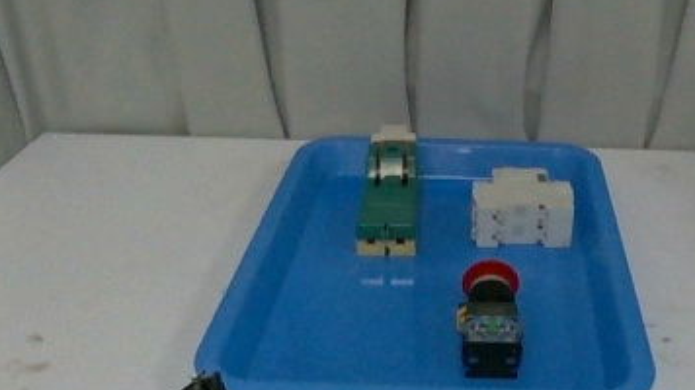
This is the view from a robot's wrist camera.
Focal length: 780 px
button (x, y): <490, 314>
